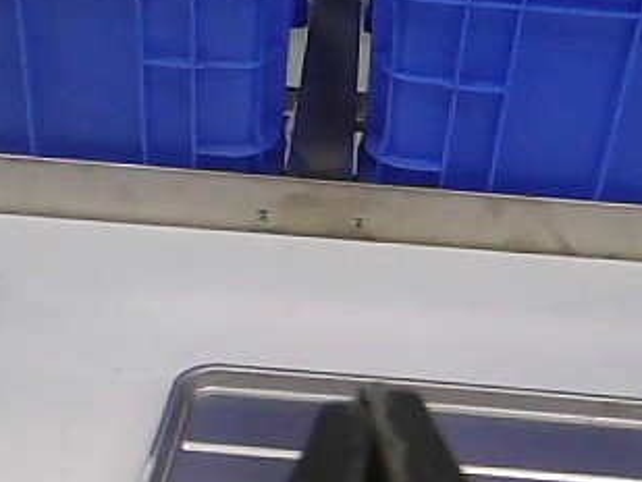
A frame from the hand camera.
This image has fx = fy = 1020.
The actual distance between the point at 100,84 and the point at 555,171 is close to 26 cm.
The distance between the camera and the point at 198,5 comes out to 54 cm.
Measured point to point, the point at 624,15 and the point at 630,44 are 2 cm apart.
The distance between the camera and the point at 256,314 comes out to 52 cm.
